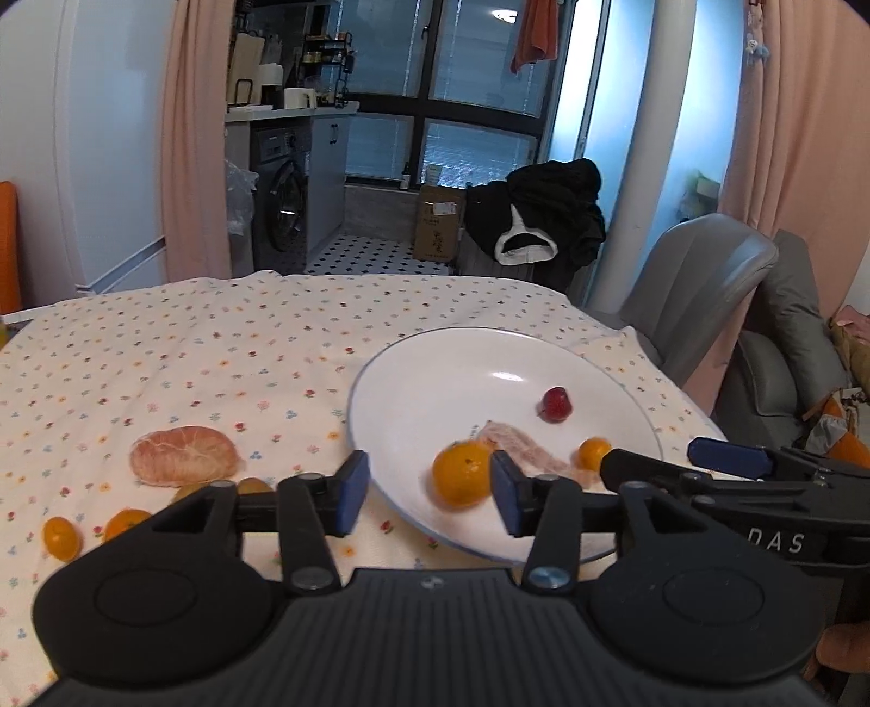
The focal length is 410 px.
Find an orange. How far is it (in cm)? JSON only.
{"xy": [460, 470], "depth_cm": 21.0}
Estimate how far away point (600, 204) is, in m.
1.256
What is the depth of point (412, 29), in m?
1.972
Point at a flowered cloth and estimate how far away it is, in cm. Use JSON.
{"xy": [258, 359], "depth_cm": 31.5}
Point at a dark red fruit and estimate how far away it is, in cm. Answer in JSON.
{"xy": [554, 408], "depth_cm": 28.6}
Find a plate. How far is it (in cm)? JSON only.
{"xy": [427, 394], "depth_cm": 29.0}
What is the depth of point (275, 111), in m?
1.280
